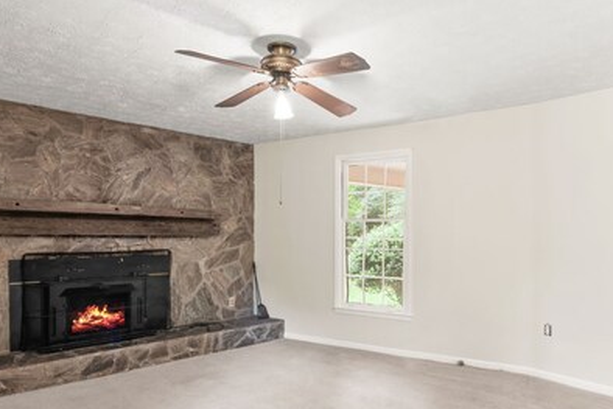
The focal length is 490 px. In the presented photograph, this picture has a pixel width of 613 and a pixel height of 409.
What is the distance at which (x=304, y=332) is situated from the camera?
19.4ft

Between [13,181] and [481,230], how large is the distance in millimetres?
4304

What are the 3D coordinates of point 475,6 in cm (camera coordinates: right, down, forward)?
(87, -101, 251)

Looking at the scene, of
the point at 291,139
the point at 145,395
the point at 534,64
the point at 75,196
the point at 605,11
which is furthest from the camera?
the point at 291,139

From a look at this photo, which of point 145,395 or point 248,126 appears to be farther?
point 248,126

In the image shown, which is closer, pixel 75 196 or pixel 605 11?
pixel 605 11

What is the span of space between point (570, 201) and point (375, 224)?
82.3 inches

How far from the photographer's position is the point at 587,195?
12.8 ft

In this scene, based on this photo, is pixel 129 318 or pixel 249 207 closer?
pixel 129 318

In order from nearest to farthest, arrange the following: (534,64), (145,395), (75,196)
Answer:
(534,64), (145,395), (75,196)

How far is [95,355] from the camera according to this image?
4509 mm

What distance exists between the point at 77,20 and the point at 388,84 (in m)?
2.13

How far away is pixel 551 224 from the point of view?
413 cm

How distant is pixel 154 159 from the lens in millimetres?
5560

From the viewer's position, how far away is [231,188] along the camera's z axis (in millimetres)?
6246

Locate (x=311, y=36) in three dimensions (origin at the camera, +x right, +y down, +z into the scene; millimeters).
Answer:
(42, -963, 2895)

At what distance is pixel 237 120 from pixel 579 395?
4001 millimetres

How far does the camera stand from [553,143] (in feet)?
13.7

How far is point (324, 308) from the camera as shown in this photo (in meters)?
5.75

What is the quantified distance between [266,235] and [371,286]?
5.22 feet

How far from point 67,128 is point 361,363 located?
3.64m

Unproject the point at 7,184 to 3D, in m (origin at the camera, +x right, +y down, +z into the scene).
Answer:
(-2.62, -0.17, 4.60)

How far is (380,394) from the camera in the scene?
12.5ft
